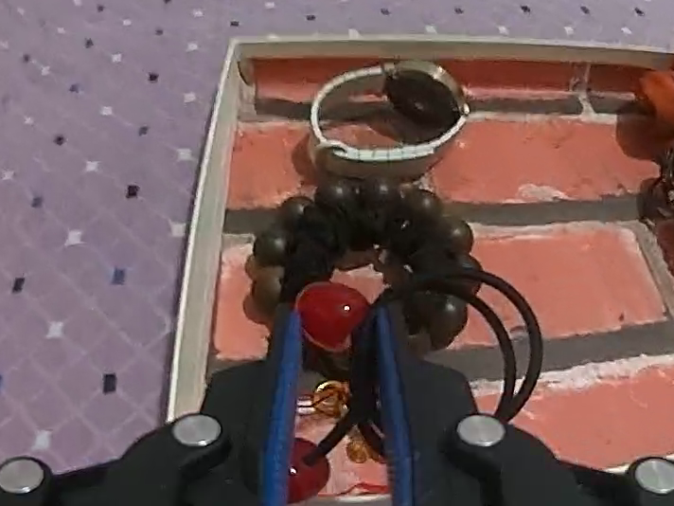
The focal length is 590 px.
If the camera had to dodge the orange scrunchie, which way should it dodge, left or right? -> left
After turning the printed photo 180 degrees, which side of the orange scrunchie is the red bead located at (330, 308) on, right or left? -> right
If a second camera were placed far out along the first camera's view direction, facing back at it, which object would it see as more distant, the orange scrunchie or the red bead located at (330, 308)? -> the red bead
